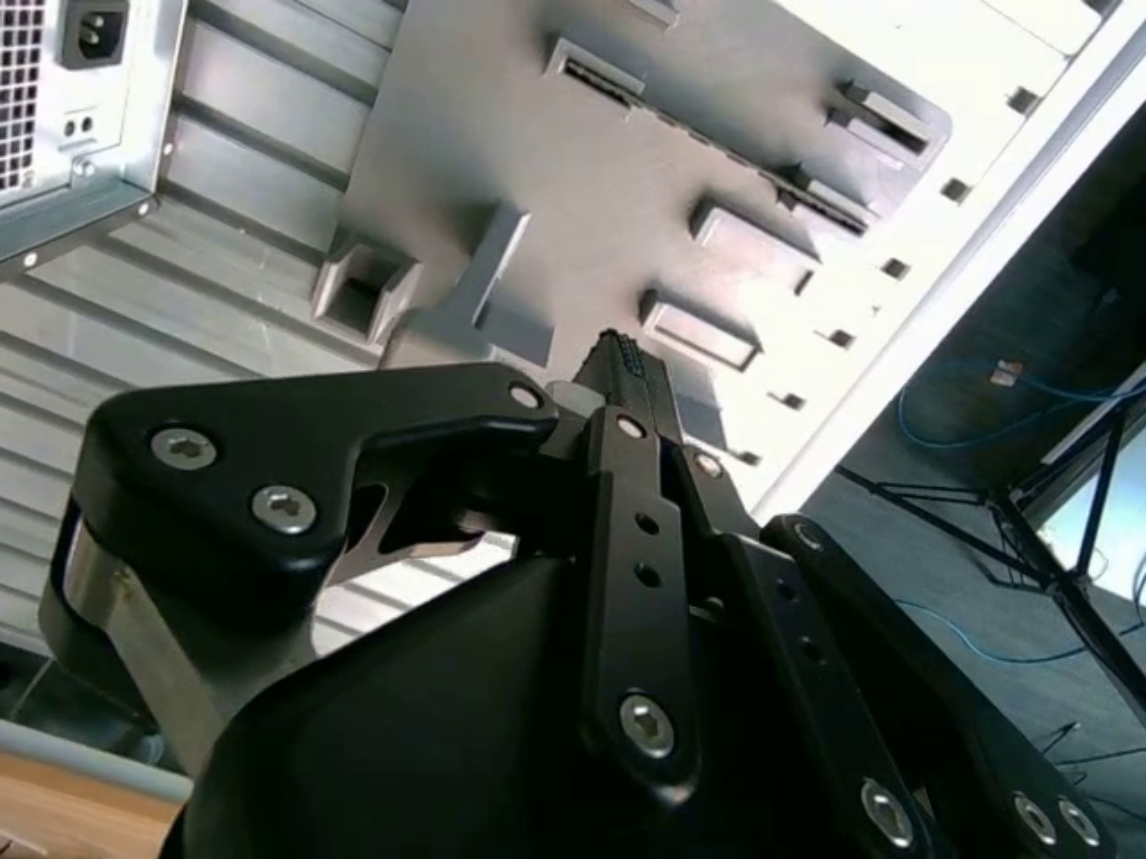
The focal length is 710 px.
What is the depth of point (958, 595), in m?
1.553
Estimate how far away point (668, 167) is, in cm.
29.8
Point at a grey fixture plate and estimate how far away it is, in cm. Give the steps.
Pixel: (475, 126)
Endpoints: (350, 188), (908, 188)
Apparent span = 908 - 350 = 558 px
True span ≈ 24.0 cm
Distance = focal length × true span / apparent span = 710 × 24.0 / 558 = 30.5 cm
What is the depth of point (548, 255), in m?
0.320
